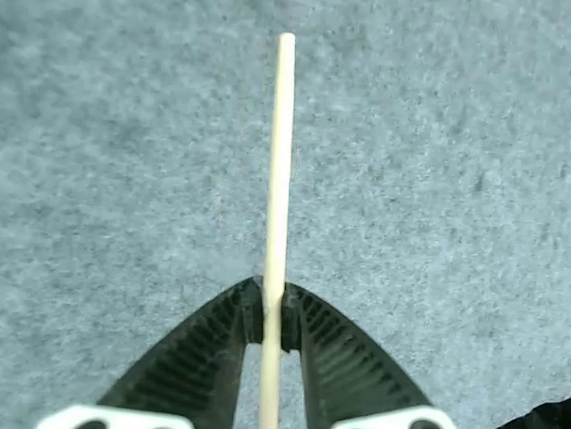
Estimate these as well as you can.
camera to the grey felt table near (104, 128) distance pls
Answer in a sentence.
From the lens, the grey felt table near (104, 128) is about 0.168 meters away.
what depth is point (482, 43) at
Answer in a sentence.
The camera is separated from point (482, 43) by 0.287 meters.
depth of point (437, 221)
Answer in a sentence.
The estimated depth of point (437, 221) from the camera is 0.275 meters.
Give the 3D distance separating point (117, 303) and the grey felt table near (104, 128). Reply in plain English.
Straight-line distance, point (117, 303) to the grey felt table near (104, 128): 0.071 meters.
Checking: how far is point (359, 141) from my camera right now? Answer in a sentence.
In this image, the depth of point (359, 141) is roughly 0.238 meters.
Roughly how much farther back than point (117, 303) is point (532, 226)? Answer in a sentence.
The depth of point (532, 226) minus the depth of point (117, 303) comes out to 0.155 meters.
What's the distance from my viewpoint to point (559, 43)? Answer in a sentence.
From the lens, point (559, 43) is about 0.333 meters away.
